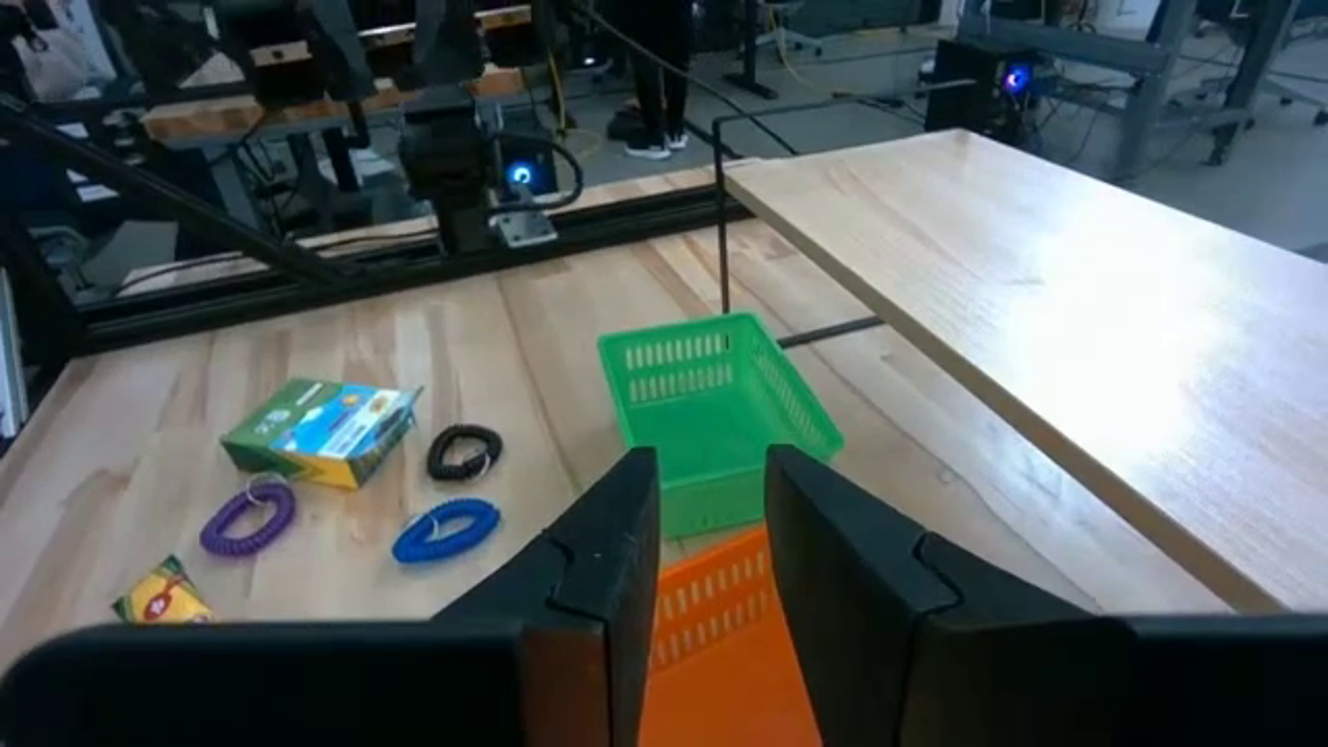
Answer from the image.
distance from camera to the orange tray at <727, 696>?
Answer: 30.2 cm
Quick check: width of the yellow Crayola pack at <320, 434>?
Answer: 10.5 cm
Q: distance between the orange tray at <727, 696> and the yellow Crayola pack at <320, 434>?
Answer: 30.3 cm
